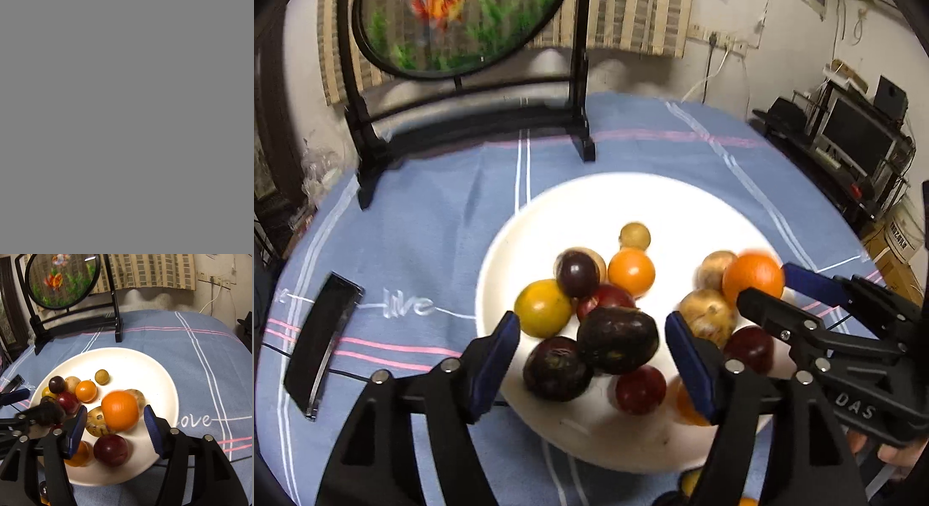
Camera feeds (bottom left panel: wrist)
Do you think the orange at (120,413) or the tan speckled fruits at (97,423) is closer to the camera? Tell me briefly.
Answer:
Closer: the orange
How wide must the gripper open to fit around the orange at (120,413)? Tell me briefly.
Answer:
I'd estimate 4.0 cm.
